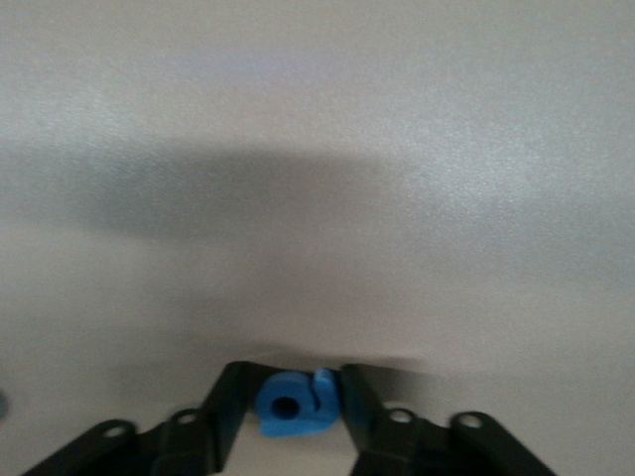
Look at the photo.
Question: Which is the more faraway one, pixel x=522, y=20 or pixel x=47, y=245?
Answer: pixel x=47, y=245

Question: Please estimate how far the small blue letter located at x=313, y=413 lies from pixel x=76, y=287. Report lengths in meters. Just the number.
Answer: 0.106

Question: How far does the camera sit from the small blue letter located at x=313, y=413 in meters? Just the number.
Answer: 0.147

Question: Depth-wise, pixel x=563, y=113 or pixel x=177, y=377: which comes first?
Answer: pixel x=563, y=113

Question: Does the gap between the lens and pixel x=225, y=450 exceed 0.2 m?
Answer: no

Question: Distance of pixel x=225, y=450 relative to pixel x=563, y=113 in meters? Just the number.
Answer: 0.164

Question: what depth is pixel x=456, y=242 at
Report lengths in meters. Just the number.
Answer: 0.142

